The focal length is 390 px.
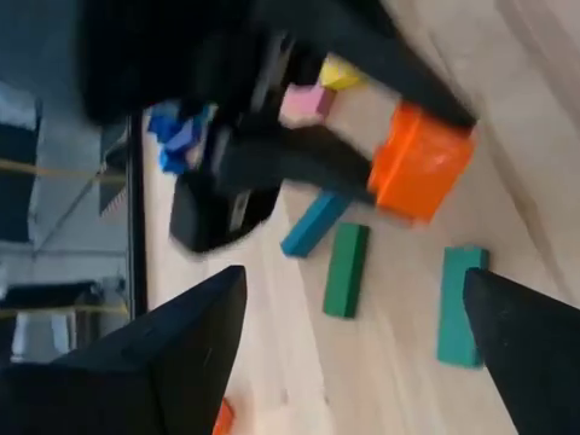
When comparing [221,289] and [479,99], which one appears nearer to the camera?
[221,289]

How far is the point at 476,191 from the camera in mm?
248

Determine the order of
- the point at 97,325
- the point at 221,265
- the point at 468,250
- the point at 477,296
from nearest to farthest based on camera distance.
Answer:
the point at 477,296, the point at 468,250, the point at 221,265, the point at 97,325

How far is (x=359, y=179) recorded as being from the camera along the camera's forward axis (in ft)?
0.476

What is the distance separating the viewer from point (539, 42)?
23.4 centimetres

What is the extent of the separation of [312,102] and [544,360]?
12.95 inches

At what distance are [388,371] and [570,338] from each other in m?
0.227

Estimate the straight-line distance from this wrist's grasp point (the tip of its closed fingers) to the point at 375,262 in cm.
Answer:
19.6

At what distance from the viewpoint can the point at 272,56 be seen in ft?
0.519

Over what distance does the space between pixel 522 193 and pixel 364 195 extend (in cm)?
14.2

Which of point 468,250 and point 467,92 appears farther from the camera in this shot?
point 467,92

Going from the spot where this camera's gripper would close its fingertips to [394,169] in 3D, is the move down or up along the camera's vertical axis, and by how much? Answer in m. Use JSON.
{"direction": "up", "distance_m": 0.035}

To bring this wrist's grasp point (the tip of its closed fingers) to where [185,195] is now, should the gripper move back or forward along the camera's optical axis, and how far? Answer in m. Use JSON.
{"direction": "forward", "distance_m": 0.072}

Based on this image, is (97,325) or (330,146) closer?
(330,146)

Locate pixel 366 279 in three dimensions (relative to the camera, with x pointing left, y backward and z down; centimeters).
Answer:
(-6.0, -30.1, 4.8)

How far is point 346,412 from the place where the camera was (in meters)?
0.292

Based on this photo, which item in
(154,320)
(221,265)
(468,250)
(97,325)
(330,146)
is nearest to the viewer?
(154,320)

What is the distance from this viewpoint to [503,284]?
8.7 cm

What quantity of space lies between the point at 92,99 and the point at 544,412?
0.143m

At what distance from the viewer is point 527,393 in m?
0.076

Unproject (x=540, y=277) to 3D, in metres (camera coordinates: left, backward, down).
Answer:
(-0.143, -0.210, 0.034)

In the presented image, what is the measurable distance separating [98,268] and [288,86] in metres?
3.320

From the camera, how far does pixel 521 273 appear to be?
0.218 meters

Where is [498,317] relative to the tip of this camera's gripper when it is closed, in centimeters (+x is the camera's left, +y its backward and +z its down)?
(-2.9, 2.2, 0.3)

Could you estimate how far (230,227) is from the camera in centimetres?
20.3

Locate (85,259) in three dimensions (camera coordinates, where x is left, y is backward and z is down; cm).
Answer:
(166.4, -332.4, 34.2)

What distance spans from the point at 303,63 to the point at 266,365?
0.283 meters
